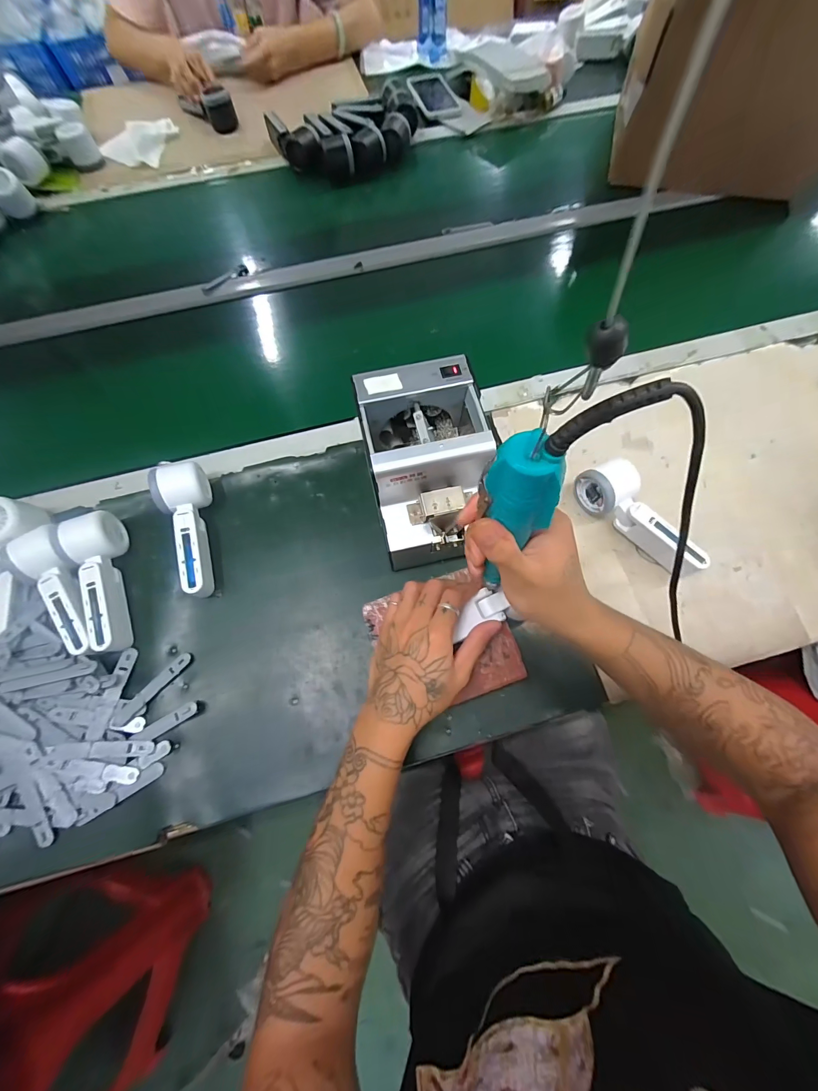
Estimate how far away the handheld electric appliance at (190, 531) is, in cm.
46.1
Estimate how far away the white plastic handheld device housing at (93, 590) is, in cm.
44.0
